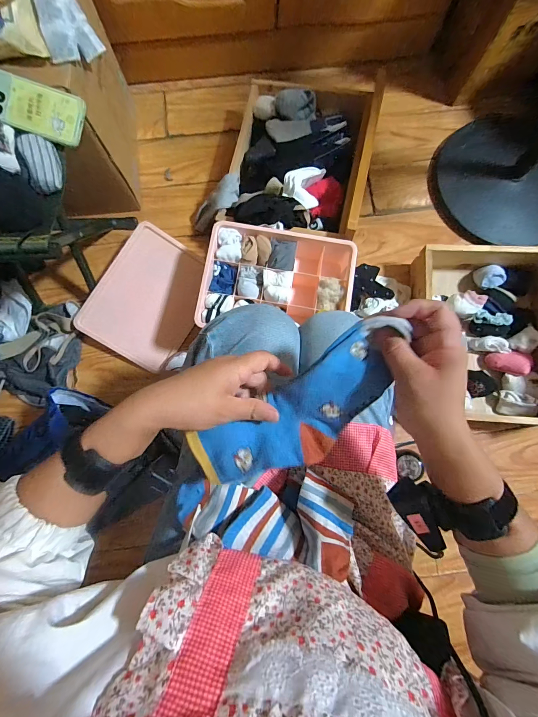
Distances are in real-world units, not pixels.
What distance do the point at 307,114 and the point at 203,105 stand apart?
312 millimetres

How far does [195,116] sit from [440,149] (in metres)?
0.691

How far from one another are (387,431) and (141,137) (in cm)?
97.1

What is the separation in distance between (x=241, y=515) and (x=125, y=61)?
1061mm

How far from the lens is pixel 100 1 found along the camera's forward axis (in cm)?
67.8

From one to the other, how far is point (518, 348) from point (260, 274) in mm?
624

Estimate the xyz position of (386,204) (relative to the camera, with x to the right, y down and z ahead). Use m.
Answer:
(0.317, -0.414, 0.856)

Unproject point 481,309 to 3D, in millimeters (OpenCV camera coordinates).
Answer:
(499, -114, 744)

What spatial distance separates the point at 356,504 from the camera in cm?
37.7

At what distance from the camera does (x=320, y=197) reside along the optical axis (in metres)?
0.761

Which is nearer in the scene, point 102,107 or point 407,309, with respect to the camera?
point 407,309

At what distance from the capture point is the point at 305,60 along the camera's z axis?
0.874 m

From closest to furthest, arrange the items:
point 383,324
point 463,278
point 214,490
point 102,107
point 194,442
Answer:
point 383,324
point 194,442
point 214,490
point 102,107
point 463,278

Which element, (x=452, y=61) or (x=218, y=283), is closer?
(x=218, y=283)

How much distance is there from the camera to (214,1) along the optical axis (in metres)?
0.740

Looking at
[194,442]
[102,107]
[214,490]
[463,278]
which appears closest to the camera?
[194,442]

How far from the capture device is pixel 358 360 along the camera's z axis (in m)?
0.291

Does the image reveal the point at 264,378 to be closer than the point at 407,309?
No

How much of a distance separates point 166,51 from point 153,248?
515 millimetres

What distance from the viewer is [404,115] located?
89.7 centimetres

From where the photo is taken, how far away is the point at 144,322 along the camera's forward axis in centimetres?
77.2

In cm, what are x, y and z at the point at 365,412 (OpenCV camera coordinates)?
(12.1, 6.8, 39.8)

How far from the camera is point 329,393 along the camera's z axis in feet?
0.988
